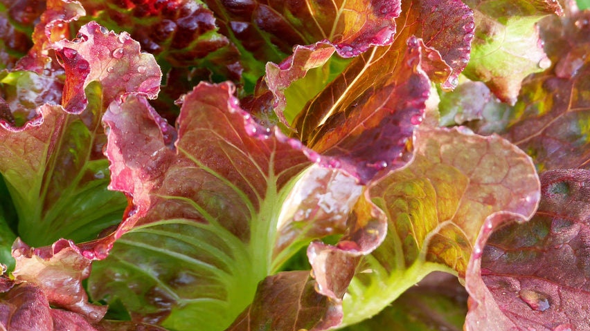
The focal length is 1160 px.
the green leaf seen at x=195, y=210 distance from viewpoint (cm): 37
